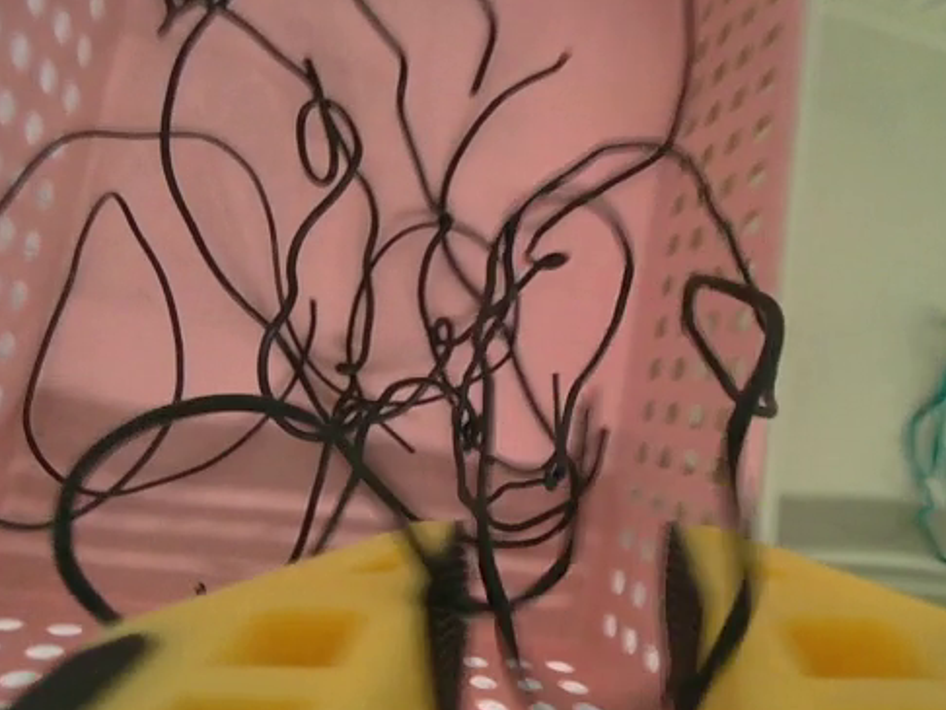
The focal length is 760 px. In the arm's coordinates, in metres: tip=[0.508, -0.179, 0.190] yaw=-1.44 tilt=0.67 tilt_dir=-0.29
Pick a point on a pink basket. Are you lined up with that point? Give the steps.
Pink basket: pixel (55, 49)
Spot straight below the gripper: (415, 457)
Error right in the image ≈ -0.104 m
Error up in the image ≈ 0.113 m
Image right, in the arm's axes = (cos(yaw), sin(yaw)) = (cos(-1.44), sin(-1.44)) = (0.130, -0.991)
Image up, in the arm's axes = (-sin(yaw), cos(yaw)) = (0.991, 0.130)
Move = error right · image right + error up · image up = -0.104 · (0.130, -0.991) + 0.113 · (0.991, 0.130) = (0.098, 0.118) m
New position = tip + move = (0.508, -0.179) + (0.098, 0.118) = (0.606, -0.061) m
Distance to move = √(0.098² + 0.118²) = 0.153 m
Lined up (within 0.02 m)? 0.153 ≥ 0.02, so no
